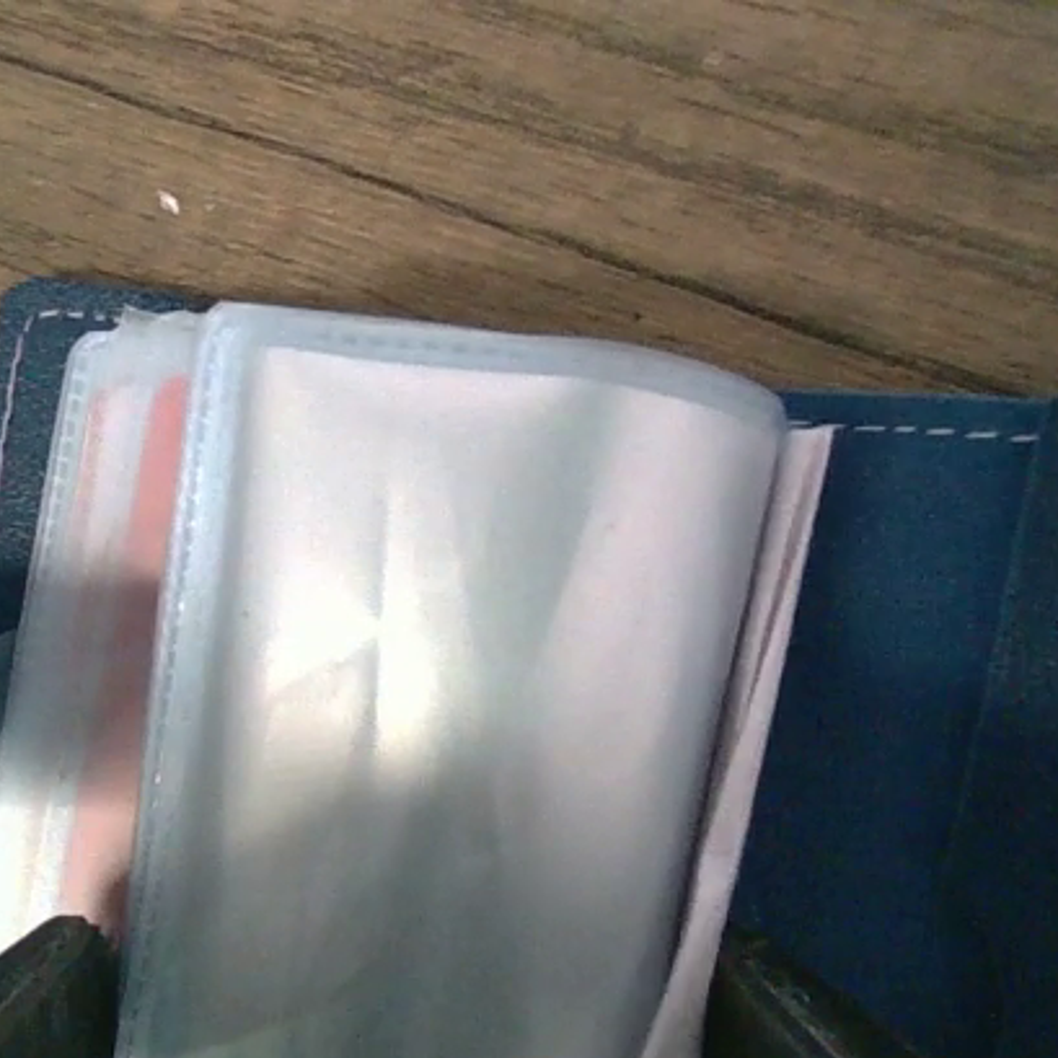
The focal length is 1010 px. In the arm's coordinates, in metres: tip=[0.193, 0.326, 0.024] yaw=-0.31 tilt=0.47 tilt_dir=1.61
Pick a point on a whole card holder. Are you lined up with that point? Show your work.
Whole card holder: pixel (984, 834)
Spot straight below the gripper: (399, 985)
Error right in the picture ≈ 0.053 m
Error up in the picture ≈ 0.015 m
Picture right, in the arm's axes = (cos(yaw), sin(yaw)) = (cos(-0.31), sin(-0.31)) = (0.952, -0.305)
Picture up, in the arm's axes = (-sin(yaw), cos(yaw)) = (0.305, 0.952)
Move = error right × picture right + error up × picture up = 0.053 × (0.952, -0.305) + 0.015 × (0.305, 0.952) = (0.055, -0.002) m
Goal = tip + move = (0.193, 0.326) + (0.055, -0.002) = (0.248, 0.324) m
Distance to move = √(0.055² + (-0.002)²) = 0.055 m
Lined up (within 0.02 m)? 0.055 ≥ 0.02, so no
